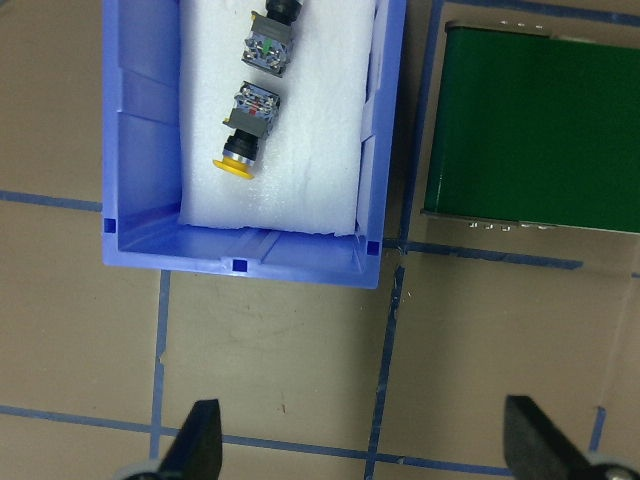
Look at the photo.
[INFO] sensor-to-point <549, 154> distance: 38.0 cm.
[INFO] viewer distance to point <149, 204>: 38.0 cm.
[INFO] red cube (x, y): Red cube not found.
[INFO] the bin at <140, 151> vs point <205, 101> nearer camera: The bin at <140, 151>.
